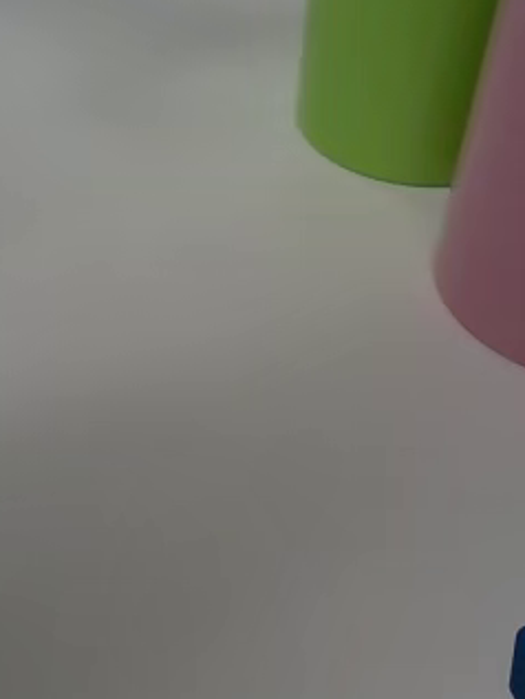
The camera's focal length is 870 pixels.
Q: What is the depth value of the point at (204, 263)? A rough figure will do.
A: 472 millimeters.
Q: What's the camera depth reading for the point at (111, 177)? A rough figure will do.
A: 520 millimeters.
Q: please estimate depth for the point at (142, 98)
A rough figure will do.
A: 592 millimeters.
